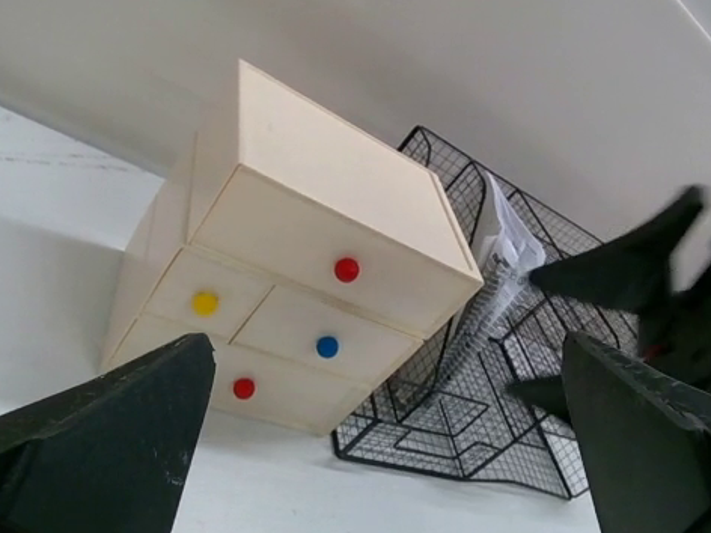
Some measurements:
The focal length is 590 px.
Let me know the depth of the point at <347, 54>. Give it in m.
0.719 m
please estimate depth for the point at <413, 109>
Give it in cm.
77.6 cm
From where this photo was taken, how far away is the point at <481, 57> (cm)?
74.4 cm
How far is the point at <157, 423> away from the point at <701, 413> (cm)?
10.1 cm
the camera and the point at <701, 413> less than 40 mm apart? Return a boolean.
false
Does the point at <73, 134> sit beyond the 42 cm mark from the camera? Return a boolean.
true
